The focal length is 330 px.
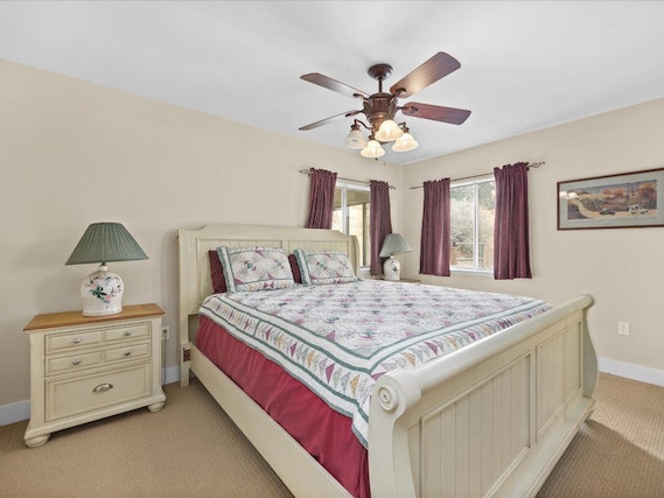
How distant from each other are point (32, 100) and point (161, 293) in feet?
5.45

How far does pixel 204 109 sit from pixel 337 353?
107 inches

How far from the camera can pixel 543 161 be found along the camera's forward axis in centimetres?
341

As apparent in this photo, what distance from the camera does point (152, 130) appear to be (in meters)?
2.87

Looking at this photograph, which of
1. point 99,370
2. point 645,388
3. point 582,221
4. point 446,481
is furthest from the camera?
point 582,221

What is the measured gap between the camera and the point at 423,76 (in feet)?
5.82

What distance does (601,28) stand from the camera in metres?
1.86

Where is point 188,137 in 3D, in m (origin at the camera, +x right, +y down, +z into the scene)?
(-1.31, -1.03, 3.05)

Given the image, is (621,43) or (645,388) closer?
(621,43)

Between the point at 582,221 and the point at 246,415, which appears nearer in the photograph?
the point at 246,415

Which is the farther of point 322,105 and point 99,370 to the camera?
point 322,105

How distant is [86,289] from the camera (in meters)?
2.28

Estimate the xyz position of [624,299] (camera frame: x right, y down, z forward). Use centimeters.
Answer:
(268, 46, 289)

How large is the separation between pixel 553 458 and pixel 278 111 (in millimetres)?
3187

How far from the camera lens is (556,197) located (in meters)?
3.33

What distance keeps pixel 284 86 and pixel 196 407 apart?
2.55m

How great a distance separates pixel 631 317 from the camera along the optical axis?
9.36 ft

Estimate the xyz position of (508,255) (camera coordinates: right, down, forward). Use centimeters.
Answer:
(202, 8, 367)

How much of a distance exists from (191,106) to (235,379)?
2.42 meters

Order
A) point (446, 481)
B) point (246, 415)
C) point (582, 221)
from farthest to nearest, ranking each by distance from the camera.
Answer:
1. point (582, 221)
2. point (246, 415)
3. point (446, 481)

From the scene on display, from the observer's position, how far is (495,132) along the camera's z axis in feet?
11.6

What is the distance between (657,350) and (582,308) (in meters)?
1.44

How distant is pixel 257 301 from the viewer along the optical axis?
7.75 ft
